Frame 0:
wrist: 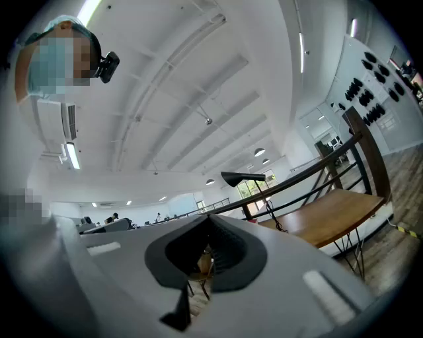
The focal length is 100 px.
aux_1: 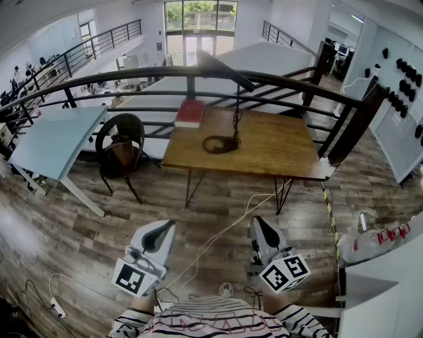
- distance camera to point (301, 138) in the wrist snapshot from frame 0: 7.7 feet
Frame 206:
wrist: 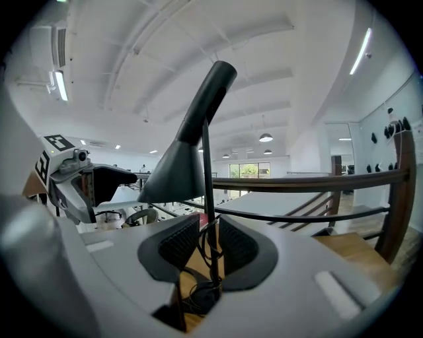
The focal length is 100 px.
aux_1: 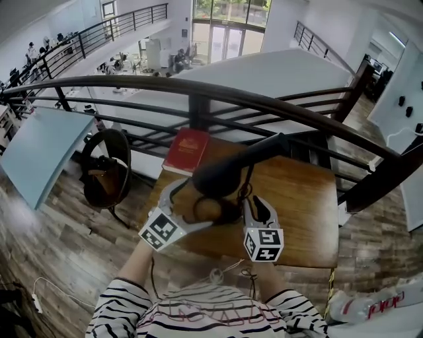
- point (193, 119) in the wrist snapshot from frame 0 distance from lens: 9.4 feet
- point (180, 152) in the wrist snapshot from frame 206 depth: 0.5 feet
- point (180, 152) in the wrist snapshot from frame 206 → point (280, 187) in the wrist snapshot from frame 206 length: 1.8 feet
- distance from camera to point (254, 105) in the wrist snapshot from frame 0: 9.9 feet
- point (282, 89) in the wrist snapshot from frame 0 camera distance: 4.4 feet
